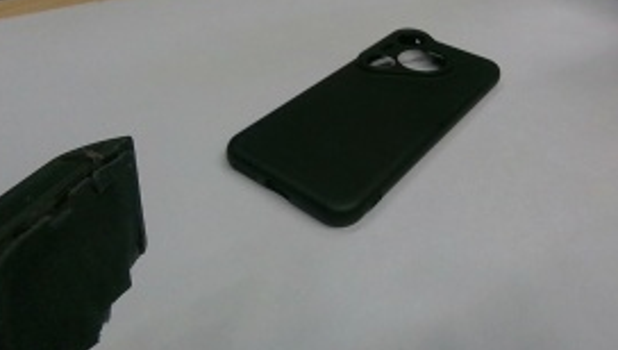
In terms of distance to the camera, which is greater: pixel (376, 344) or the black case at (369, 126)? Tell me briefly.
Answer:
The black case at (369, 126) is further away.
hey which is further back, pixel (101, 73) or pixel (132, 228)
Tell me briefly.
Answer:
Looks like pixel (101, 73).
When you look at this picture and think about how far things are from the camera, which would you say is nearer, pixel (166, 1) or pixel (407, 103)? Tell me briefly.
Answer:
Pixel (407, 103), I think.
Report the depth value at pixel (307, 5). Tell me briefly.
Answer:
37.9 cm from the camera.
Depth to pixel (301, 180), please. Tell me briefly.
Answer:
Estimated at 22.1 cm.
how far is the black case at (369, 126) from pixel (307, 5) in real life
Tell me briefly.
Answer:
Estimated: 17.2 cm.
